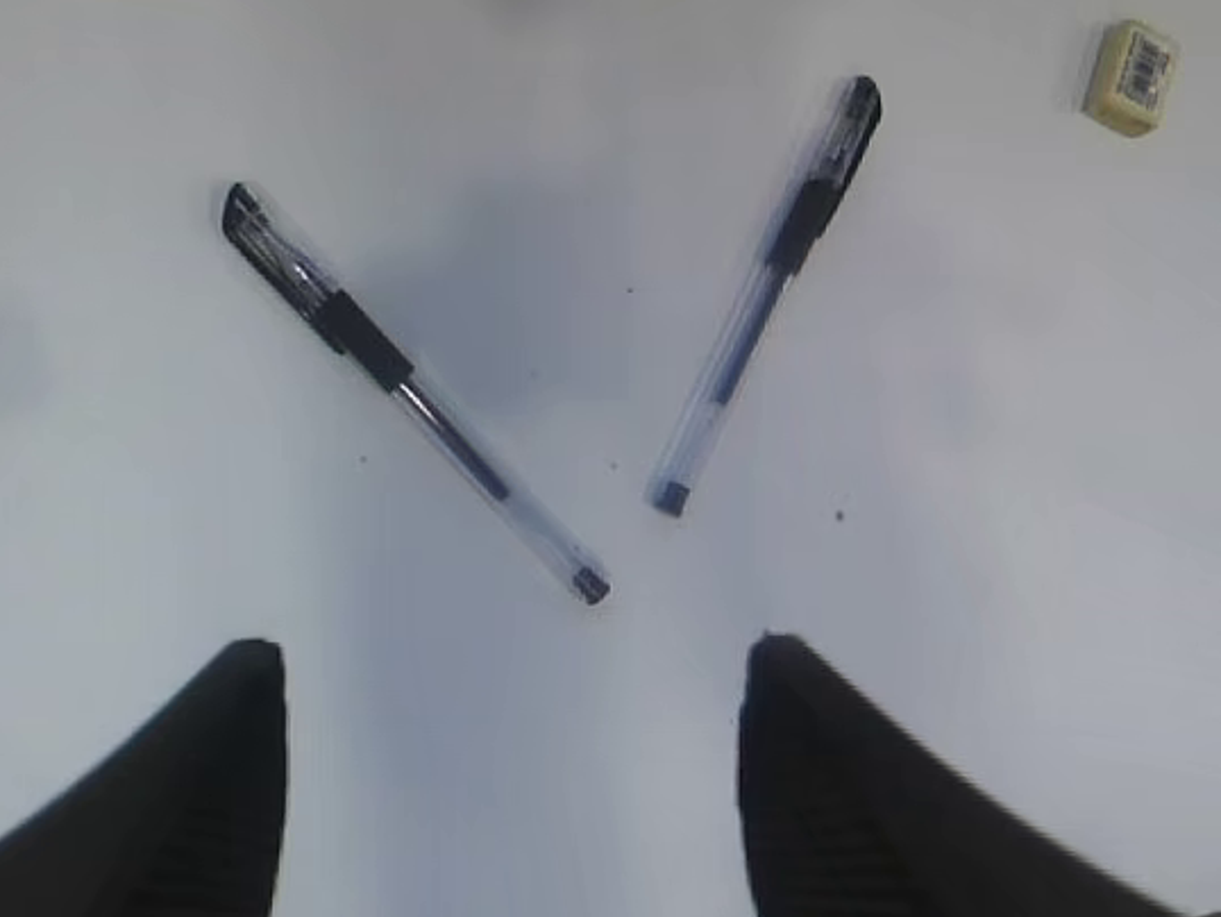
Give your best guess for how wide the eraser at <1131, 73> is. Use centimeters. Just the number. 2.4
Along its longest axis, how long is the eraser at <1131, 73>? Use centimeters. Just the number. 3.4
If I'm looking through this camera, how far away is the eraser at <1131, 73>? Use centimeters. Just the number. 36.2
